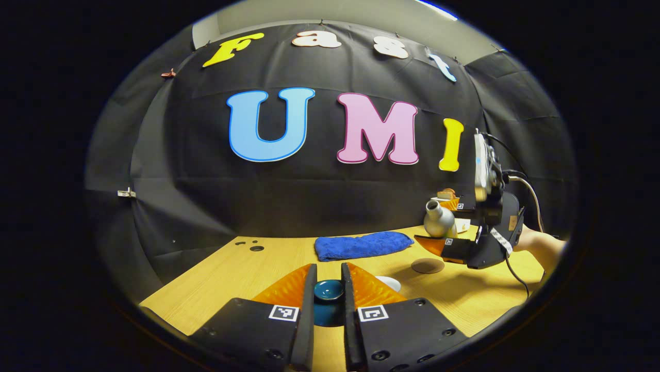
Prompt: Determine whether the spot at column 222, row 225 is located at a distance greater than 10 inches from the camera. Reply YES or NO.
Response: YES

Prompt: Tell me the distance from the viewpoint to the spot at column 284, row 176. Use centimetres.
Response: about 56.7 centimetres

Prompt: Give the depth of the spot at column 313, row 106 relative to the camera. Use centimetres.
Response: about 53.0 centimetres

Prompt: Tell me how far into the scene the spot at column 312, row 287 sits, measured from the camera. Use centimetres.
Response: about 9.5 centimetres

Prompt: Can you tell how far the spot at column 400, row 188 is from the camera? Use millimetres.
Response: about 657 millimetres

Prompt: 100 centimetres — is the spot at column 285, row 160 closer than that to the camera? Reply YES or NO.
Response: YES

